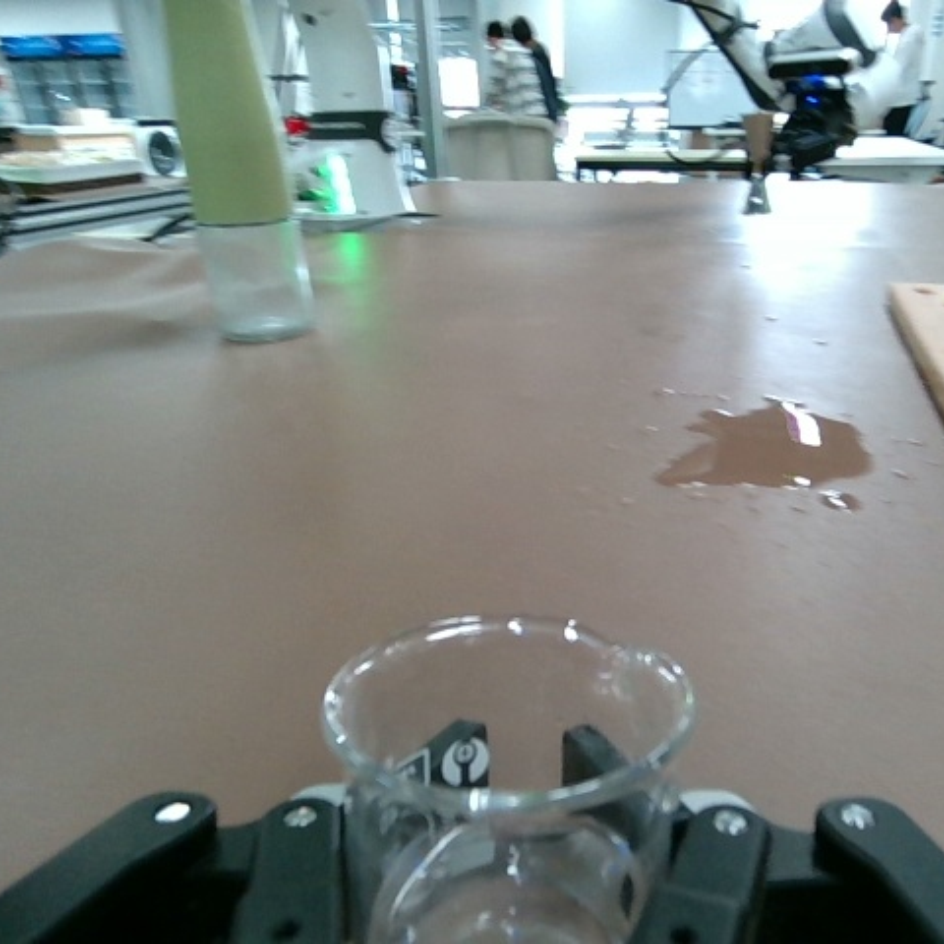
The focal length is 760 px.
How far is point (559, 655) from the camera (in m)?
0.15
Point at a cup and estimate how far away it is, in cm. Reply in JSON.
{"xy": [508, 746], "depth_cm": 15.1}
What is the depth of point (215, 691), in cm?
22.2
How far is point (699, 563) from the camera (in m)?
0.28
